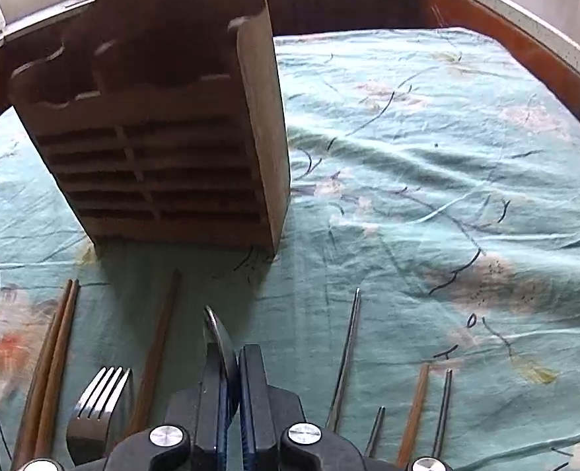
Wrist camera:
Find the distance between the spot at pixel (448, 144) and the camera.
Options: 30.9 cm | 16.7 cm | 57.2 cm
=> 30.9 cm
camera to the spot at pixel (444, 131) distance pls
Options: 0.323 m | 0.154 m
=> 0.323 m
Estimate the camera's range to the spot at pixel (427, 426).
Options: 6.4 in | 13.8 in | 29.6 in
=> 6.4 in
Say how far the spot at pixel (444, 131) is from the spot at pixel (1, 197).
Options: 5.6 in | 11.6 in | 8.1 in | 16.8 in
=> 16.8 in
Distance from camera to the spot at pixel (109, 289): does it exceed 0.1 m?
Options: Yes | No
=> Yes
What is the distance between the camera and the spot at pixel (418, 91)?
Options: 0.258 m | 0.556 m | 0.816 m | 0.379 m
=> 0.379 m
